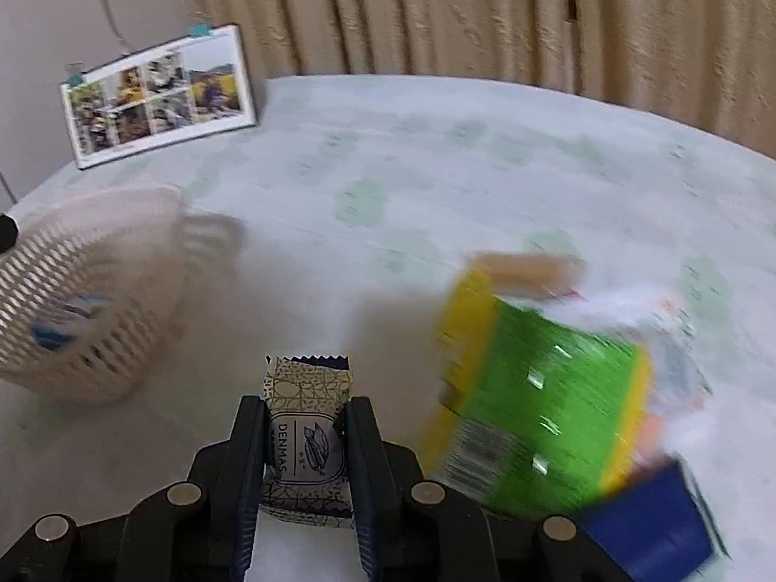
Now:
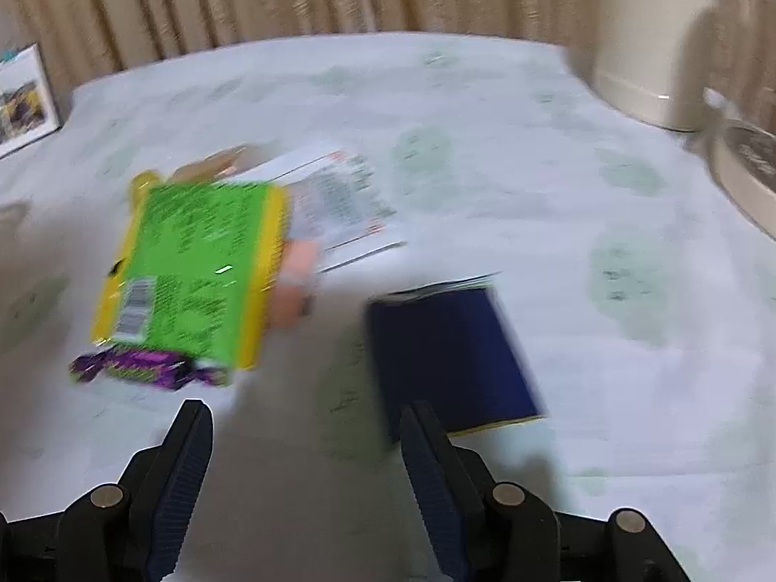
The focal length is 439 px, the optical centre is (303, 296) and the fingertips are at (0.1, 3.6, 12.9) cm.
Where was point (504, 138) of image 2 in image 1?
[762, 288]
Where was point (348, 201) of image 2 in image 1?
[681, 367]
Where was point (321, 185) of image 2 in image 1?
[659, 343]
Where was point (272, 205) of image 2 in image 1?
[642, 374]
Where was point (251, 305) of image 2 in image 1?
[604, 487]
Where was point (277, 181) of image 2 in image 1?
[619, 326]
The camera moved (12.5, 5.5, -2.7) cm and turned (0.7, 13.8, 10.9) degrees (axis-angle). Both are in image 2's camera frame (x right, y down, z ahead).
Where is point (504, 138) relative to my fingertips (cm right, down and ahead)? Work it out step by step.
Same point in image 1: (762, 288)
Lens distortion: too large to triangulate
Estimated depth ≈ 28.2 cm
Right of the camera ≈ 14.7 cm
Down from the camera ≈ -11.6 cm
Offset = (right, down, depth) - fingertips = (14.7, -11.6, 28.2) - (0.1, 3.6, 12.9) = (14.6, -15.2, 15.3) cm
Between the fingers? no
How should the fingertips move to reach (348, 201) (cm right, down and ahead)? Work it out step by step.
Same point in image 1: (681, 367)
Lens distortion: too large to triangulate
Estimated depth ≈ 22.2 cm
Right of the camera = (x - centre x) × depth / focal length = (348 - 303) × 22.2 / 439 = 2.3 cm
Down from the camera = (y - centre y) × depth / focal length = (201 - 296) × 22.2 / 439 = -4.8 cm
Offset = (right, down, depth) - fingertips = (2.3, -4.8, 22.2) - (0.1, 3.6, 12.9) = (2.2, -8.4, 9.3) cm
Between the fingers? no
